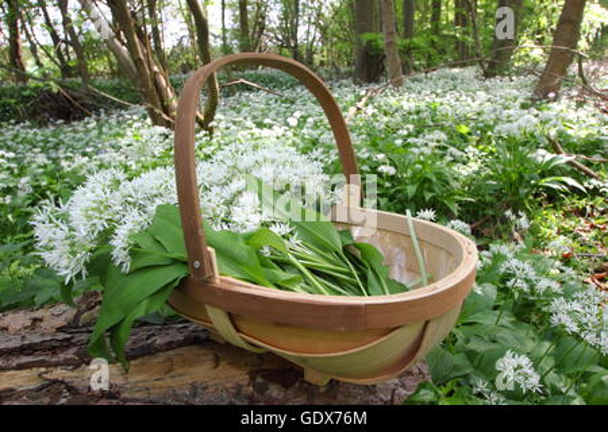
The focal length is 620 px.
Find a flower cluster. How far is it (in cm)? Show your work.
Location: (154, 188)
Edges: (35, 236), (319, 161)
Size in pixels = √((319 - 35)² + (236 - 161)²) = 294 px
Physical size ≈ 35.6 cm
Depth = focal length × physical size / size in pixels = 620 × 35.6 / 294 = 75.1 cm
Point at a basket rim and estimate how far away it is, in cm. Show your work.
Location: (347, 305)
Edges: (183, 292), (472, 281)
Size in pixels = √((472 - 183)² + (292 - 281)²) = 289 px
Physical size ≈ 27.7 cm
Depth = focal length × physical size / size in pixels = 620 × 27.7 / 289 = 59.4 cm
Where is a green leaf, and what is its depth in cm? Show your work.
Location: (131, 296)
Edges: (89, 342), (183, 263)
Size in pixels = √((183 - 89)² + (342 - 263)²) = 123 px
Physical size ≈ 12.5 cm
Depth = focal length × physical size / size in pixels = 620 × 12.5 / 123 = 63.0 cm
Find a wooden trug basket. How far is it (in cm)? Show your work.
Location: (320, 317)
Edges: (174, 150), (426, 353)
Size in pixels = √((426 - 174)² + (353 - 150)²) = 324 px
Physical size ≈ 32.3 cm
Depth = focal length × physical size / size in pixels = 620 × 32.3 / 324 = 61.8 cm
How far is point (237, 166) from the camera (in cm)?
89.8
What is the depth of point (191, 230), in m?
0.597
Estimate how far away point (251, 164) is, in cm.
88.7
